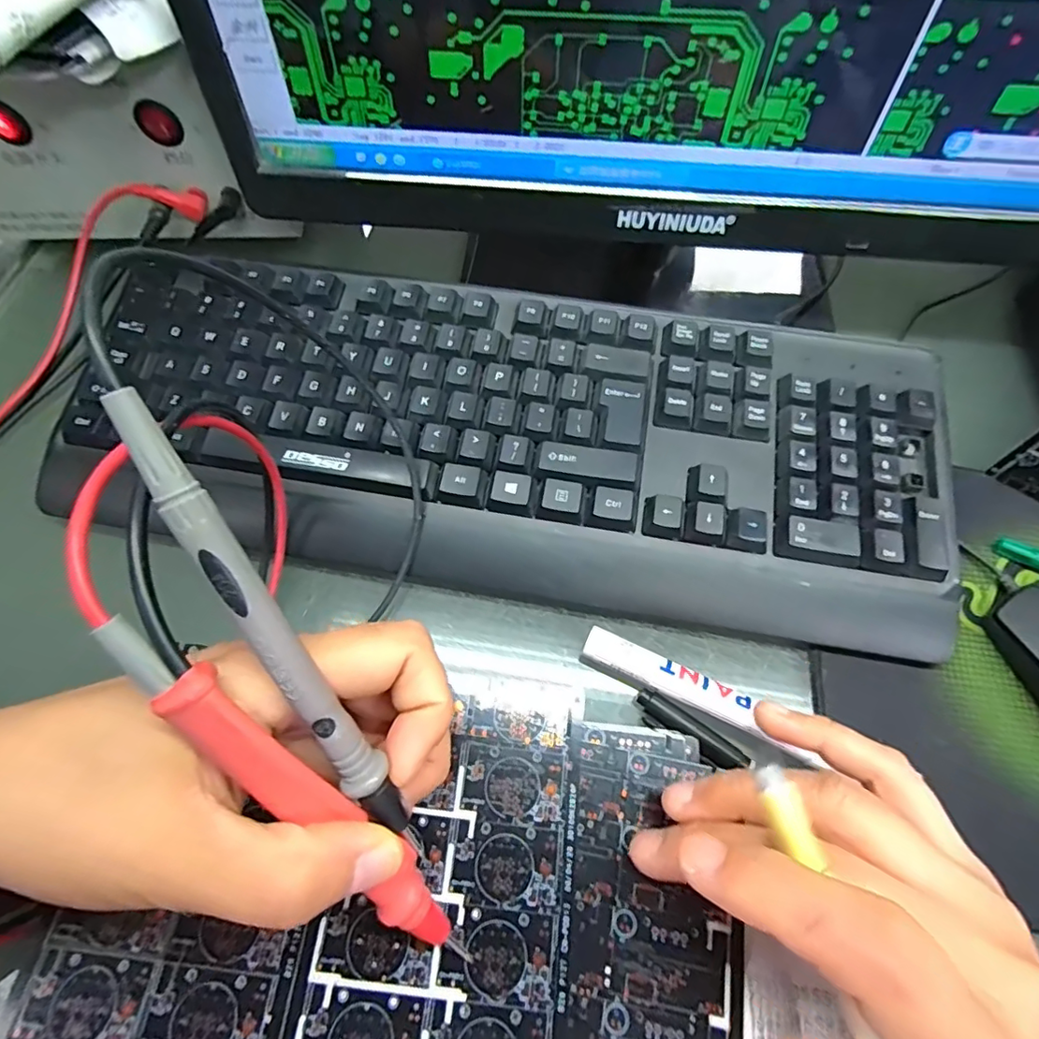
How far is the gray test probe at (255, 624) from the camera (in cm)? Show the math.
Opposite edges: (110, 390), (401, 829)
Real size ≈ 12.6 cm
Apparent size = √((401 − 110)² + (829 − 390)²) = 527 px
Focal length ≈ 550 px
Depth = focal length × real size / apparent size = 550 × 12.6 / 527 = 13.1 cm
